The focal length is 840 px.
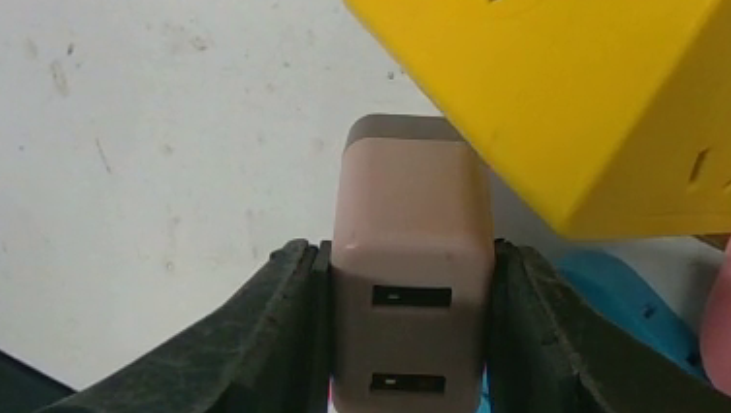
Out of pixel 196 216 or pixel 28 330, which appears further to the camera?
pixel 28 330

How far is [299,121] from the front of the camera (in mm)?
220

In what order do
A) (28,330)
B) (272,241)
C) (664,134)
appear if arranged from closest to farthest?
(664,134) → (272,241) → (28,330)

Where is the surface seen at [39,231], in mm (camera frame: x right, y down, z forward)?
(-111, 8, 298)

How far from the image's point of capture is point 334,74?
0.210 metres

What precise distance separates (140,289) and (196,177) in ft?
0.157

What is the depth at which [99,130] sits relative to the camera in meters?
0.269

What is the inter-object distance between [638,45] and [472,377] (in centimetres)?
6.7

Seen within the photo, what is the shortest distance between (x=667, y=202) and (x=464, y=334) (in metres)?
0.040

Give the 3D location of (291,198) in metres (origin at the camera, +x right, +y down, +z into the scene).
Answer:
(-0.019, -0.002, 0.227)

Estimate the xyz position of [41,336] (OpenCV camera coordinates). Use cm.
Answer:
(-11.4, 4.6, 31.0)

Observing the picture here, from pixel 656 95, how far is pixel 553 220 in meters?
0.020

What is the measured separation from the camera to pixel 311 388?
0.133 metres

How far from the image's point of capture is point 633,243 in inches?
6.78

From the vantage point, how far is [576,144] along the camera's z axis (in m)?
0.102

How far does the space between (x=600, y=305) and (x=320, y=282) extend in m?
0.061

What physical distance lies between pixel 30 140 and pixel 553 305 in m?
0.230

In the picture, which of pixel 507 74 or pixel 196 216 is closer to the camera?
pixel 507 74

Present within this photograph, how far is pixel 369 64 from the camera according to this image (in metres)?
0.203

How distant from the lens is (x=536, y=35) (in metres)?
0.106

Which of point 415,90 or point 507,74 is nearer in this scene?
point 507,74

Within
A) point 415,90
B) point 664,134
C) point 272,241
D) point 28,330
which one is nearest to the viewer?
point 664,134

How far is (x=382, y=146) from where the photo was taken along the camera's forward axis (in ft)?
0.493
